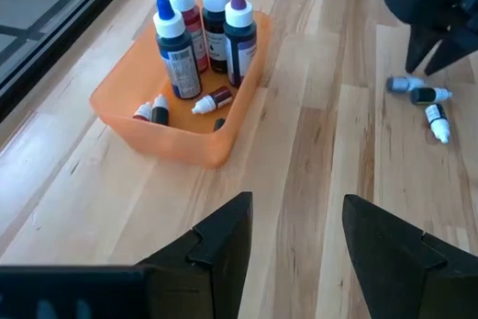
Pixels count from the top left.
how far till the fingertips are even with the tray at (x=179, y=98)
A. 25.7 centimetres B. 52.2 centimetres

A

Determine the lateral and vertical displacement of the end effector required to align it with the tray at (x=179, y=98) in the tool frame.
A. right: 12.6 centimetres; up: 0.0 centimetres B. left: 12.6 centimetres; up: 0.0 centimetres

B

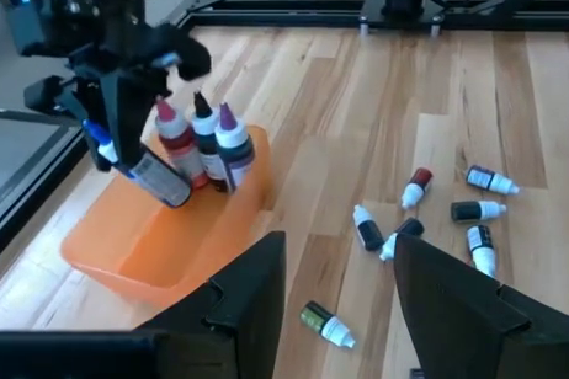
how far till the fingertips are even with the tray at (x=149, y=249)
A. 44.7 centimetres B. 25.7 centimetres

B

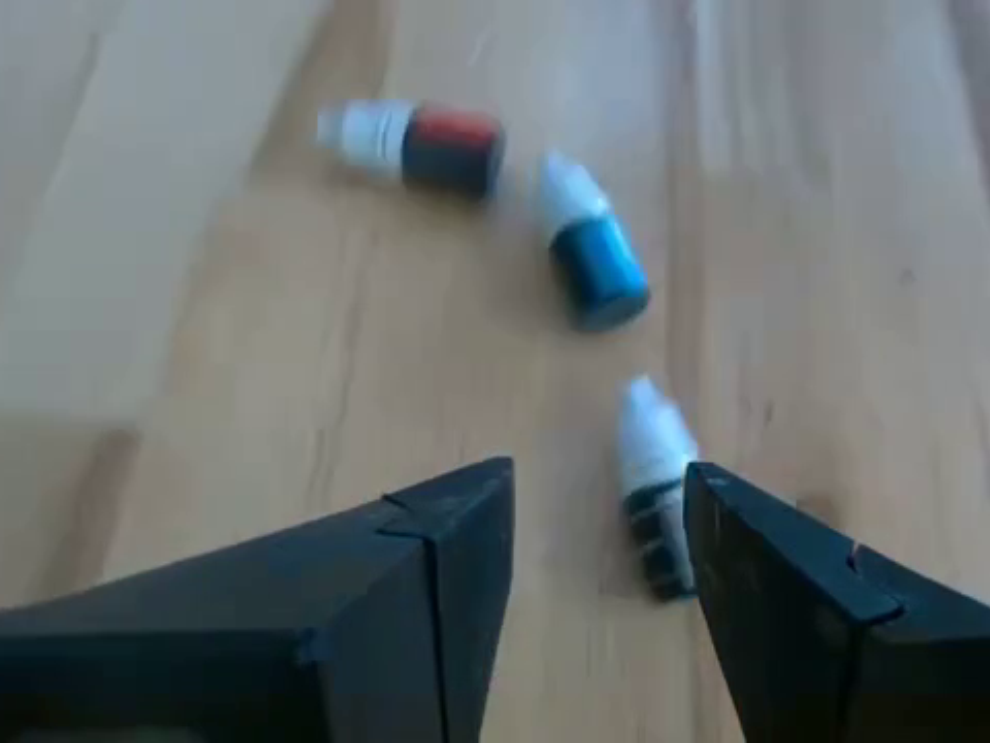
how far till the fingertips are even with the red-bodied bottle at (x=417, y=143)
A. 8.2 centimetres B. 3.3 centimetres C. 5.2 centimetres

A

